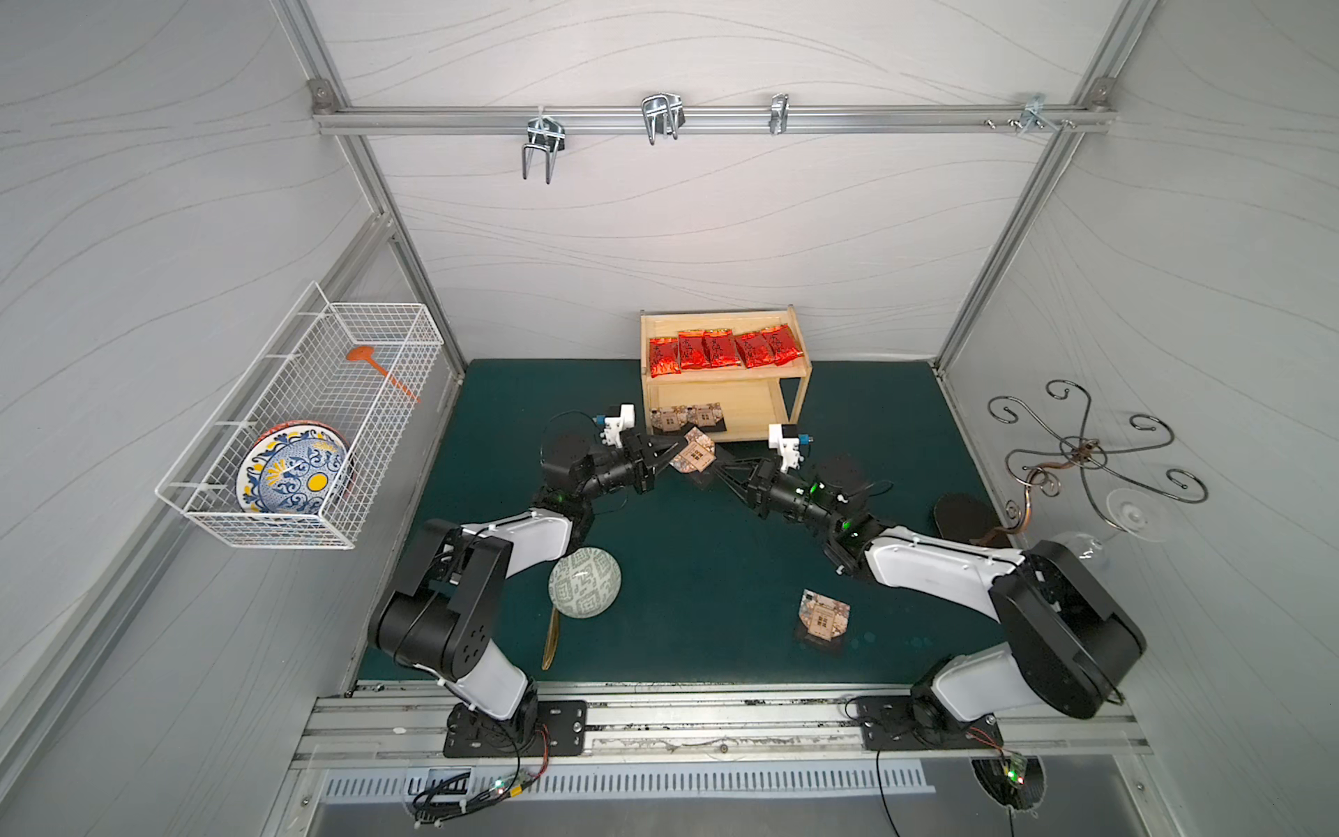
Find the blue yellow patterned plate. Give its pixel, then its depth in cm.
(299, 466), 63.5 cm
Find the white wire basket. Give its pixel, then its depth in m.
(303, 449), 0.635 m
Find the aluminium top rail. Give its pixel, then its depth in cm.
(326, 118), 78.1 cm
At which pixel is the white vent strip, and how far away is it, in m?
(478, 783), 0.710 m
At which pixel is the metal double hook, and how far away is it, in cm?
(545, 132), 79.9 cm
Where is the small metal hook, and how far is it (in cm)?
(777, 122), 79.3 cm
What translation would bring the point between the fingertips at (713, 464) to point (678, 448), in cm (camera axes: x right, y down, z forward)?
-5.3, -2.5, 1.6
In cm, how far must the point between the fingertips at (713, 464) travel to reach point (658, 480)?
8.8
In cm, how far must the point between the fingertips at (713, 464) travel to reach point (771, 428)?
10.9
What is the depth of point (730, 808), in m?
0.694
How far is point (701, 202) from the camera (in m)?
0.947
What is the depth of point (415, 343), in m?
0.744
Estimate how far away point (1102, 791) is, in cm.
70.9
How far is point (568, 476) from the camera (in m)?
0.674
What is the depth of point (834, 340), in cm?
121.5
